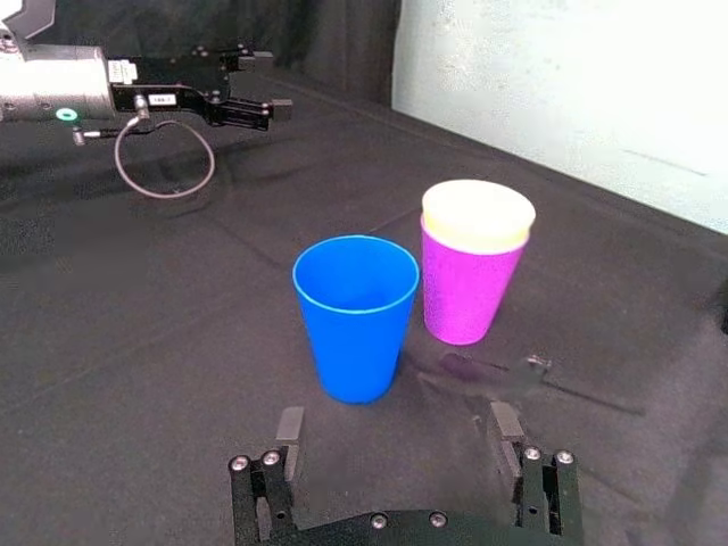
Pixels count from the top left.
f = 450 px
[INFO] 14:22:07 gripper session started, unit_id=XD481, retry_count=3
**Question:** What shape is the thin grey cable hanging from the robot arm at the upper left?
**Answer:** It curves round into a loop.

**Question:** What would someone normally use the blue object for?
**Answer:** Holding drinks

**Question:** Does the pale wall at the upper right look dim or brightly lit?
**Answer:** Brightly lit, almost washed out

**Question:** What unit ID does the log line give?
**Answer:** XD481

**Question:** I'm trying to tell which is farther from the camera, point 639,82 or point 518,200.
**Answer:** point 639,82

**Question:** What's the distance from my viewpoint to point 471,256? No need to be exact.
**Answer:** 24 cm

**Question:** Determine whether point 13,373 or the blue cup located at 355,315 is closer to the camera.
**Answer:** the blue cup located at 355,315

